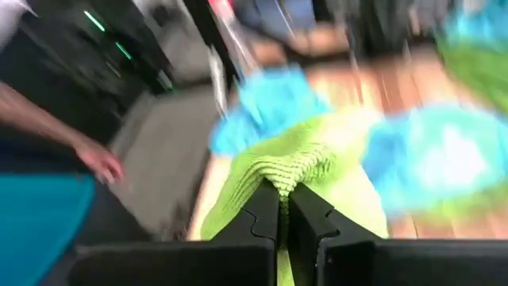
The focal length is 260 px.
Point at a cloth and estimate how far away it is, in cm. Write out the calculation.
Position in the image: (281, 102)
Edge pixels: (214, 128), (309, 85)
Apparent span = √((309 - 214)² + (128 - 85)²) = 104 px
Real span ≈ 22.3 cm
Depth = focal length · real span / apparent span = 260 · 22.3 / 104 = 55.8 cm
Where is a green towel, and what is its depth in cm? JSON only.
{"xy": [311, 156], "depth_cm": 9.8}
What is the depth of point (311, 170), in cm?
9.8
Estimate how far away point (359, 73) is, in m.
0.583
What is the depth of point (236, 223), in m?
0.066
